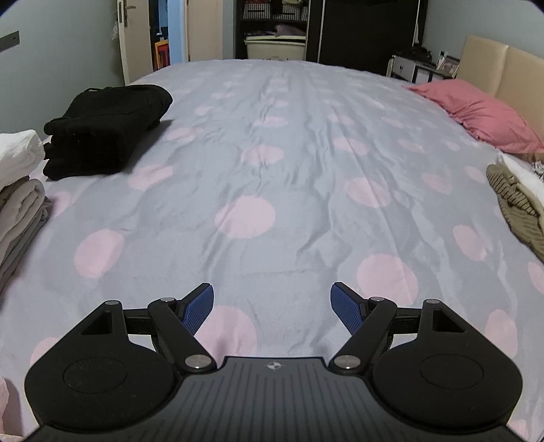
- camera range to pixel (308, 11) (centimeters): 163.9
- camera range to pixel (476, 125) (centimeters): 67.7
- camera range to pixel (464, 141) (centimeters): 60.4
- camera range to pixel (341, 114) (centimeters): 58.9
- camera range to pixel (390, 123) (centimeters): 58.8
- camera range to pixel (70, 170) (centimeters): 34.7
